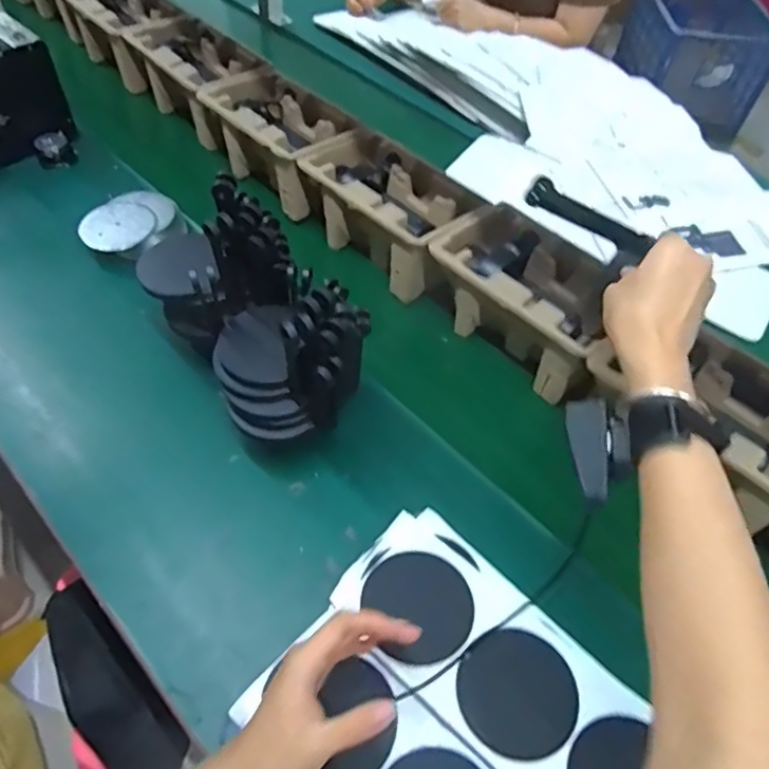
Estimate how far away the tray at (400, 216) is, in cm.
79.4
